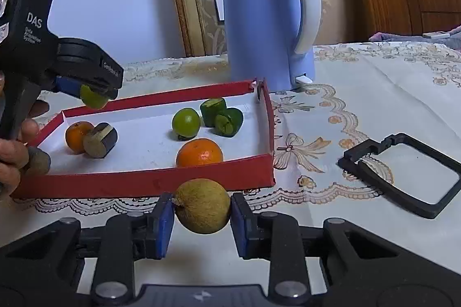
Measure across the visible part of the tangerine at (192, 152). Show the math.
Real size ≈ 4.1 cm
Opposite edges: (177, 155), (220, 148)
Size in the image = √((220 - 177)² + (155 - 148)²) = 44 px
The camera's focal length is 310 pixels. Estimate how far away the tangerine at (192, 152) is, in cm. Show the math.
Distance = focal length × real size / size in the image = 310 × 4.1 / 44 = 28.9 cm
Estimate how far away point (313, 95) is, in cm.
43.1
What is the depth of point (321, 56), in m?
0.60
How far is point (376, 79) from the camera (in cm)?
44.4
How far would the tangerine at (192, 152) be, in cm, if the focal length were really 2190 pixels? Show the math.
Distance = focal length × real size / size in the image = 2190 × 4.1 / 44 = 204.1 cm
